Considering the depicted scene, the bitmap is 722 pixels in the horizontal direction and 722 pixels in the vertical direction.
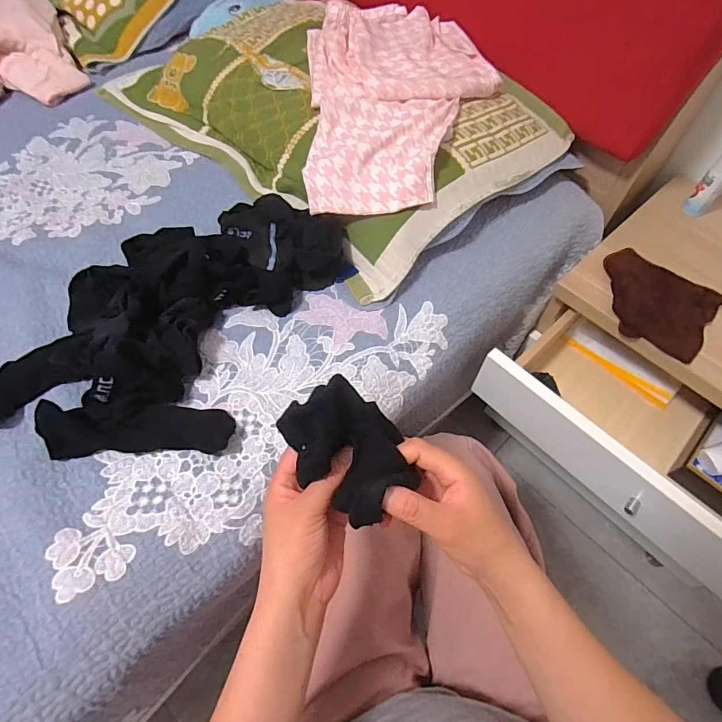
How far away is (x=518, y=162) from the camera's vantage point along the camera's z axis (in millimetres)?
603

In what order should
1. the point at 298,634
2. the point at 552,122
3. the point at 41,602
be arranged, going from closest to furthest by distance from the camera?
1. the point at 298,634
2. the point at 41,602
3. the point at 552,122

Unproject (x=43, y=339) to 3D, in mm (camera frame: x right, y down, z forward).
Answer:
(-383, -26, 528)

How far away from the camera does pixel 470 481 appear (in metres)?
0.315

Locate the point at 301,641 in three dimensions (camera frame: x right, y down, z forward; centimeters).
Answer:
(-4.1, 19.4, 30.4)

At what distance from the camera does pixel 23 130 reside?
0.748 metres

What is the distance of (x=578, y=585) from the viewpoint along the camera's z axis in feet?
2.950

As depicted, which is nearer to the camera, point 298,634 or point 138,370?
point 298,634

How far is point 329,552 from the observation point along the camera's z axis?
329 millimetres

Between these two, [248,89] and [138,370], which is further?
[248,89]

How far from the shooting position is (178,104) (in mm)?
768

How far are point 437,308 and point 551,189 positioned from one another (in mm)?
314

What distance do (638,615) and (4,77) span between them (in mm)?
1595

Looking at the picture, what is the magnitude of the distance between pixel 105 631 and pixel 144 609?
3.2 cm

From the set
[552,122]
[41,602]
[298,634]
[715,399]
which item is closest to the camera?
[298,634]

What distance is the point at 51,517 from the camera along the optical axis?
0.423m

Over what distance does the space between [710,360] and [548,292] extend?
0.231 m

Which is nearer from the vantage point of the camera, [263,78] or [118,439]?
[118,439]

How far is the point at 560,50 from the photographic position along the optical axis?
0.617 m

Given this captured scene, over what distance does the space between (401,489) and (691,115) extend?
79.1 cm

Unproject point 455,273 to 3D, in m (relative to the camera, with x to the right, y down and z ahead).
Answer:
(0.130, -0.121, 0.581)

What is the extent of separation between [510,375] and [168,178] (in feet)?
2.014

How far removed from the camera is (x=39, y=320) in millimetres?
548
